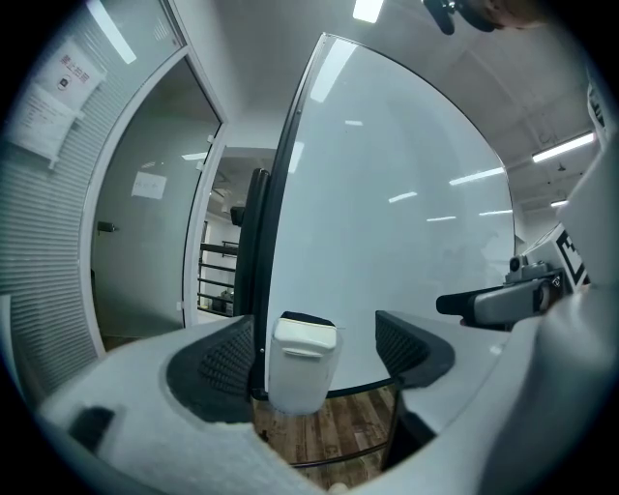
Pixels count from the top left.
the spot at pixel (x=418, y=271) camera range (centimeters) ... 20.9
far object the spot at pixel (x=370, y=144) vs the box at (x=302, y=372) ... spot at pixel (x=370, y=144)
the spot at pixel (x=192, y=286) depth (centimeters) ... 121.0
